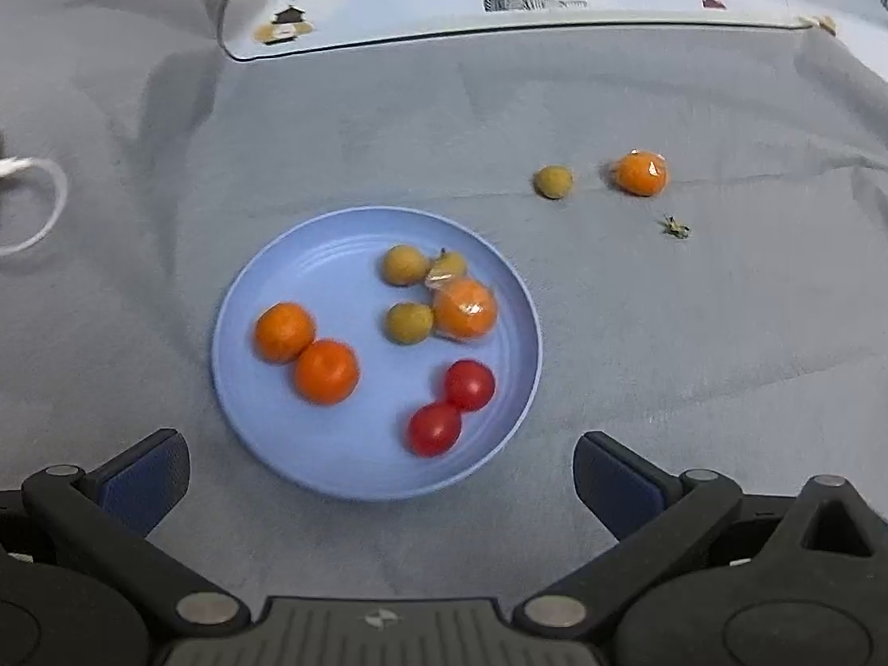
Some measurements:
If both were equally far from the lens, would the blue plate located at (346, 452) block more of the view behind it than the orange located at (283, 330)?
yes

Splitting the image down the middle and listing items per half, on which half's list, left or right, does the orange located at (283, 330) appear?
left

